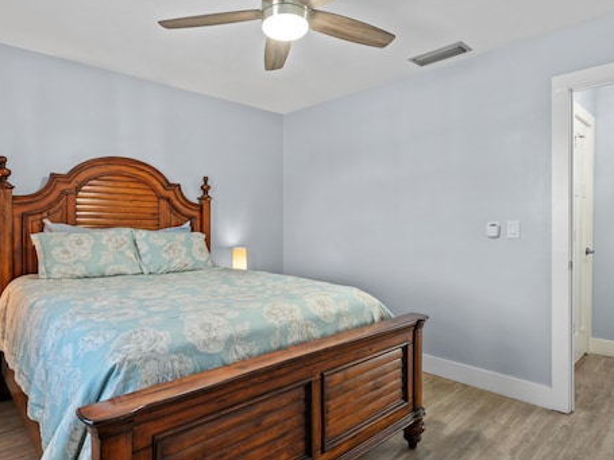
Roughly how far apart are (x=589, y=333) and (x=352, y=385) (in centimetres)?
313

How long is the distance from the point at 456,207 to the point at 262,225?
2.13 metres

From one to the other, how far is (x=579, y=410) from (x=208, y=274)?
104 inches

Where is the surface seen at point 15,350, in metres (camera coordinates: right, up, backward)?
(-1.60, -0.66, -2.23)

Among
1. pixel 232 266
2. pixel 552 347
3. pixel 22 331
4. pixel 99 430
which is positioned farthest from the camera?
pixel 232 266

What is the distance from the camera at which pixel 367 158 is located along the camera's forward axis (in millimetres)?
3992

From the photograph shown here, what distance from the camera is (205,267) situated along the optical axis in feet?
11.4

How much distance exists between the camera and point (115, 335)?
1.47m

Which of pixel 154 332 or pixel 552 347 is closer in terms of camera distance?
pixel 154 332

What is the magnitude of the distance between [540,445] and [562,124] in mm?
1944

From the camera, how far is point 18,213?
296 centimetres

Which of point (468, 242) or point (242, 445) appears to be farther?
point (468, 242)

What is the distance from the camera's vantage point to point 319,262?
14.7 ft

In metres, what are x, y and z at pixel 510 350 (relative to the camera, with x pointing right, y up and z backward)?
(1.44, -0.85, -3.09)

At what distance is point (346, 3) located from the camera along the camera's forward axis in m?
2.42

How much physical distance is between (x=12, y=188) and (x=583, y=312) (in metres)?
4.78

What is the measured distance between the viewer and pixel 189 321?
1631 mm

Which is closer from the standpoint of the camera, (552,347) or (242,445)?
(242,445)

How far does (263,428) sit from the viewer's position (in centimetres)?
162

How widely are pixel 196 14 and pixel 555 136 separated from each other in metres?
2.41

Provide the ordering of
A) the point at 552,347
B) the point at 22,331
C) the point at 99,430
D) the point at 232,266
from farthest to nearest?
the point at 232,266, the point at 552,347, the point at 22,331, the point at 99,430

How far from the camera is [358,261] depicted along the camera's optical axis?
161 inches

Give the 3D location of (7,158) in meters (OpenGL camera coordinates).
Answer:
(-2.18, 0.52, -2.94)
